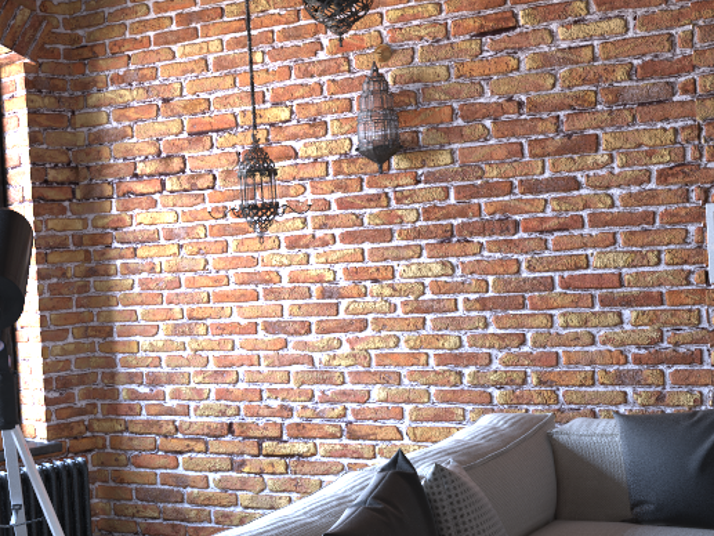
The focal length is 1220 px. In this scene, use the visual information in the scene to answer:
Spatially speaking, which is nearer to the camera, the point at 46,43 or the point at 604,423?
the point at 604,423

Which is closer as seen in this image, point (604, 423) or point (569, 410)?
point (604, 423)

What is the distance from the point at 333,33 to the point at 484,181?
828mm

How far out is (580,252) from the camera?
4.25m

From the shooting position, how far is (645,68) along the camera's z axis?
412 centimetres

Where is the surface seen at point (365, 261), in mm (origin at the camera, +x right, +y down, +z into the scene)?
(30, -23, 4613)

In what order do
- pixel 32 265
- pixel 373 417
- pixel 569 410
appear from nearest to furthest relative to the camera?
1. pixel 569 410
2. pixel 373 417
3. pixel 32 265

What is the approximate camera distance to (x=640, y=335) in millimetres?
4166

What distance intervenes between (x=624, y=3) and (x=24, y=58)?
95.7 inches

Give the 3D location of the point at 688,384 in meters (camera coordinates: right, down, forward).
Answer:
(1.08, 0.38, 4.10)

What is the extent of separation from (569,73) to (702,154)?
1.71 feet

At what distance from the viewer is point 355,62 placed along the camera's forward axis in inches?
181

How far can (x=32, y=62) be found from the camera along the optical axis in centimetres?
502

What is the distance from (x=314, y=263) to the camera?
4712mm

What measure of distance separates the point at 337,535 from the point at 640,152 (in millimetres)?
2159

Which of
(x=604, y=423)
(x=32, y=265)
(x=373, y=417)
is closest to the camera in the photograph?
(x=604, y=423)

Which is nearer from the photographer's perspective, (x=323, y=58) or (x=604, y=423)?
(x=604, y=423)

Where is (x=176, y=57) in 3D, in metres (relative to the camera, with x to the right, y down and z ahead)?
(-0.74, -0.86, 4.96)

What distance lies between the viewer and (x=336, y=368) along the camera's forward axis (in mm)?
4687

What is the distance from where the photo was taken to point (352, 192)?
4.62m

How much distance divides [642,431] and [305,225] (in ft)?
5.20

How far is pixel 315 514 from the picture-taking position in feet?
9.20

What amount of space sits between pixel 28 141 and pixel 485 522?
3206 millimetres
